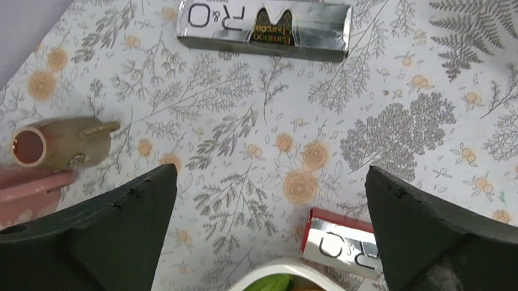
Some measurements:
Is the pink mug @ column 5, row 195 left or right of the gripper, and by how much? A rough figure will do.
Answer: Left by 277mm.
Determine the axial distance between the fingertips and the brown mug @ column 60, row 144. A rough figure will do.
Answer: 122mm.
Ignoring left-right and up-down, how far ahead of the fingers along the approach axis is the pink mug @ column 5, row 195? A rough figure will do.
Answer: 80mm.
What's the left-right separation from the fingertips to the brown mug @ column 60, row 144? A rough figure will do.
Answer: Left by 220mm.
